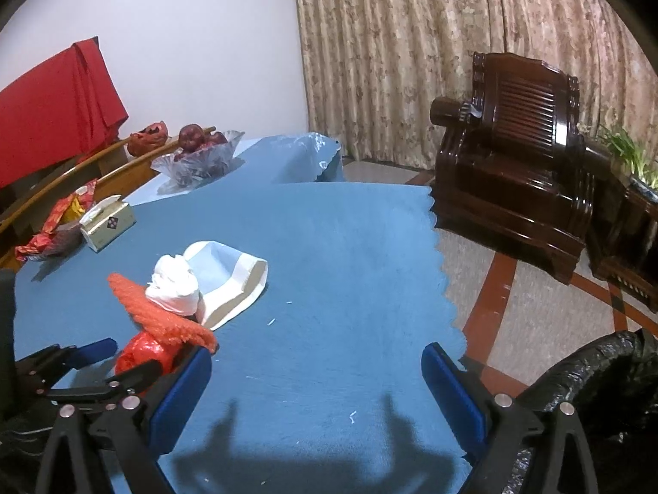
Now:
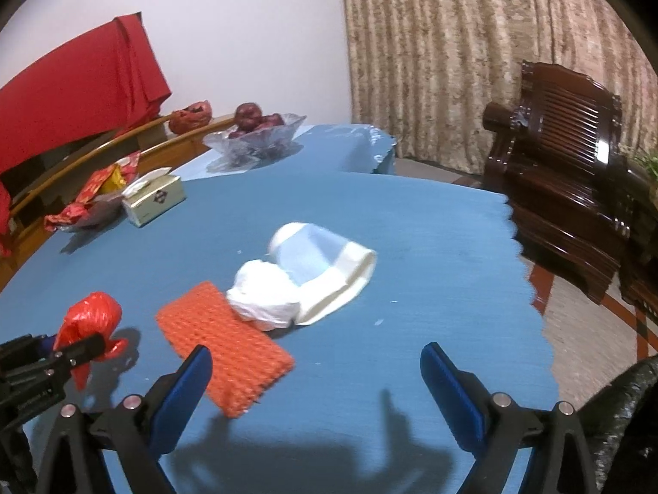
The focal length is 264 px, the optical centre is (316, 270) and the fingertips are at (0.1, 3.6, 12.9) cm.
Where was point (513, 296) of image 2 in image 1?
[418, 288]
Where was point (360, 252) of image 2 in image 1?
[251, 262]
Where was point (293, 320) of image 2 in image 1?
[199, 325]
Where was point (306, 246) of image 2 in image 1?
[209, 261]
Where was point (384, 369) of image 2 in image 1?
[273, 364]
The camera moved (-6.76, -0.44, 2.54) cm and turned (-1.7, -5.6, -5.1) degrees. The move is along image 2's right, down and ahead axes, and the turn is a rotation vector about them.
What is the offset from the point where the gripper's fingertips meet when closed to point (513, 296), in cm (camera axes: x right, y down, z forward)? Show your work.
In image 1: (418, 288)
Lens distortion: too large to triangulate
Depth by eye ≈ 19.7 cm
Right of the camera ≈ 18.6 cm
Down from the camera ≈ 2.4 cm
Offset = (right, down, depth) − fingertips = (18.6, 2.4, 19.7) − (0.1, 3.6, 12.9) = (18.5, -1.2, 6.8) cm
Would the fingertips close on that exact spot? no
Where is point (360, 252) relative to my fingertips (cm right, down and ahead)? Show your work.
In image 1: (251, 262)
Lens distortion: small
With the camera's turn undone = (251, 262) rotated by (1.7, 5.6, 5.1) degrees = (279, 250)
Parallax in x = 279 − 360 = -81 px
Pixels from centre = 279 − 316 = -37 px
Depth = (focal length × move right − pixels from centre × move ahead) / parallax = (264 × (-6.76) − (-37) × 2.54) / (-81) = (-1784.64 − (-93.98)) / (-81) = -1690.66 / (-81) = 20.9 cm
Right of the camera = (x − centre x) × depth / focal length = (360 − 316) × 20.9 / 264 = 3.5 cm
Down from the camera = (y − centre y) × depth / focal length = (252 − 270) × 20.9 / 264 = -1.4 cm
Offset = (right, down, depth) − fingertips = (3.5, -1.4, 20.9) − (0.1, 3.6, 12.9) = (3.4, -5.0, 8.0) cm
Would the fingertips close on that exact spot? no
